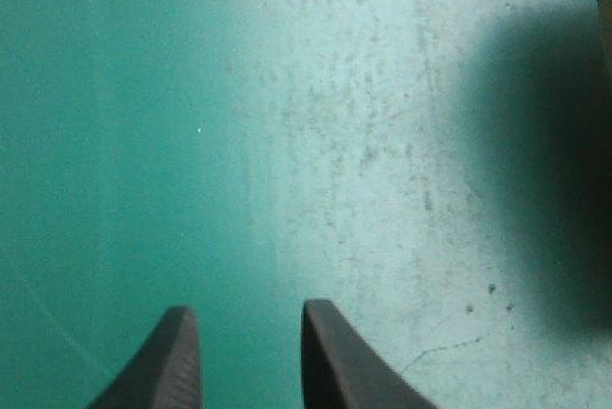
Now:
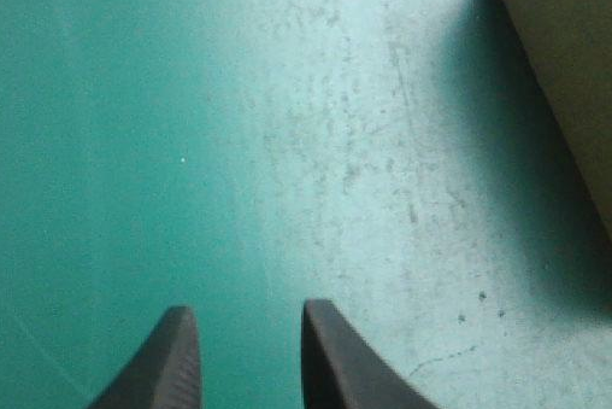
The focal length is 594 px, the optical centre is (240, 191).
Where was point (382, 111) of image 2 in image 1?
[405, 95]
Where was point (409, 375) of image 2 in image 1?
[412, 362]
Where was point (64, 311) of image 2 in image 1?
[71, 273]
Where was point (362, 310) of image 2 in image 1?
[369, 294]
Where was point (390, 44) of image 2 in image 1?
[419, 26]
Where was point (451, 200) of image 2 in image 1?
[468, 190]
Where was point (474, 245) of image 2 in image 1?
[487, 237]
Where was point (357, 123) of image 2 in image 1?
[378, 105]
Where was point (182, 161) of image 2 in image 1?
[199, 131]
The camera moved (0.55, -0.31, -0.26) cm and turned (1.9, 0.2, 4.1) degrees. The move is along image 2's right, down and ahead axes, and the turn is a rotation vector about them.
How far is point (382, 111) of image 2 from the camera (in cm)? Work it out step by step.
Match in image 1: (405, 95)
Lens distortion: small
With the camera's turn undone = (405, 95) rotated by (-1.9, -0.2, -4.1) degrees = (395, 104)
Parallax in x = 395 - 382 = 13 px
Pixels from centre = 395 - 240 = 155 px
Depth = (focal length × move right - pixels from centre × move ahead) / parallax = (594 × 0.55 - 155 × (-0.26)) / 13 = (326.7 - (-40.3)) / 13 = 367 / 13 = 28.2 cm
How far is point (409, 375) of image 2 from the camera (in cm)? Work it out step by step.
Match in image 1: (412, 362)
Lens distortion: small
With the camera's turn undone = (412, 362) rotated by (-1.9, -0.2, -4.1) degrees = (424, 370)
Parallax in x = 424 - 409 = 15 px
Pixels from centre = 424 - 240 = 184 px
Depth = (focal length × move right - pixels from centre × move ahead) / parallax = (594 × 0.55 - 184 × (-0.26)) / 15 = (326.7 - (-47.84)) / 15 = 374.54 / 15 = 25.0 cm
